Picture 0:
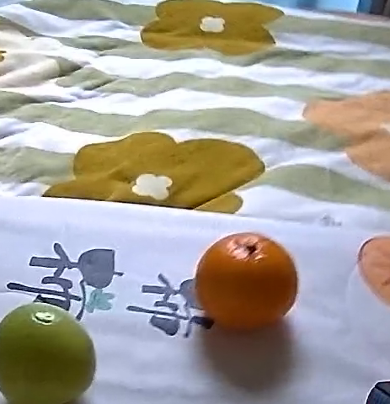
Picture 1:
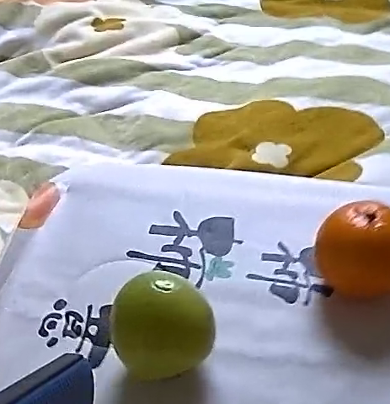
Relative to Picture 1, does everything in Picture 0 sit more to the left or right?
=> left
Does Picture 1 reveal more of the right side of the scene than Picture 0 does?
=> no
